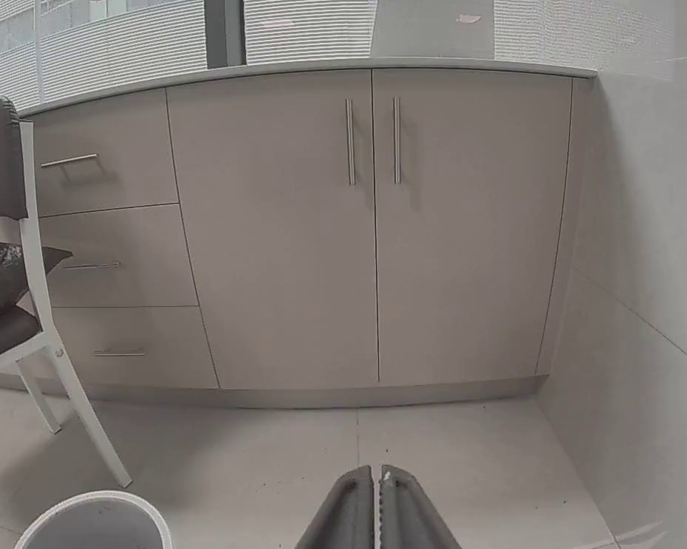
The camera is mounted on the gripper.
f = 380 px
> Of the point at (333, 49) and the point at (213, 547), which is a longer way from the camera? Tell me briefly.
The point at (333, 49), it's more distant.
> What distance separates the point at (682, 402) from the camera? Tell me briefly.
16.2 inches.
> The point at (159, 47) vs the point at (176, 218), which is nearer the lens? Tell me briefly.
The point at (176, 218), I think.
